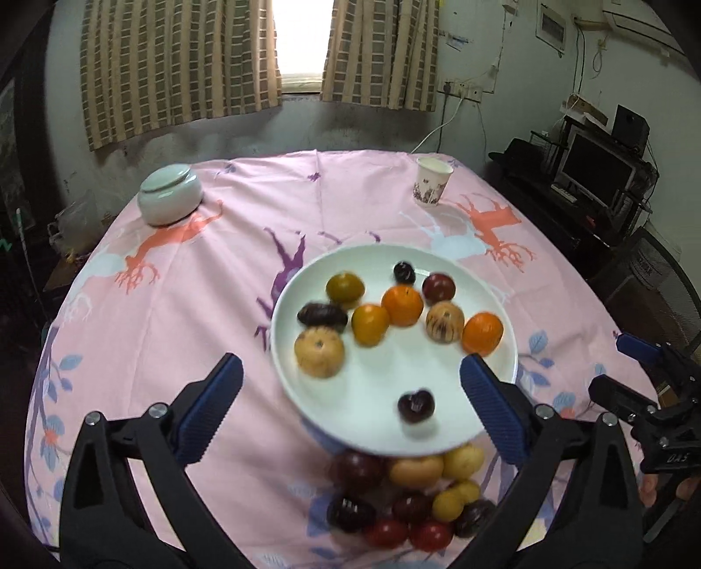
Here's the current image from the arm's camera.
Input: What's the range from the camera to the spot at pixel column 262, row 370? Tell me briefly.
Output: It's about 245 mm away.
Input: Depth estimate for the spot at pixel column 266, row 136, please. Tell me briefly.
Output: The spot at pixel column 266, row 136 sits about 985 mm away.
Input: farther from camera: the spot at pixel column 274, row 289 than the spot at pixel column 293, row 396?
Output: Yes
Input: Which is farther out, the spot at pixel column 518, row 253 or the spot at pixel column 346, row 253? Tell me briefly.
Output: The spot at pixel column 518, row 253 is more distant.
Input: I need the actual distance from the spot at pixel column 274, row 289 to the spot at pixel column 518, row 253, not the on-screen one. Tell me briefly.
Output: Approximately 393 mm.
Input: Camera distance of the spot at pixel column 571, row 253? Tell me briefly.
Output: 774 mm or so.
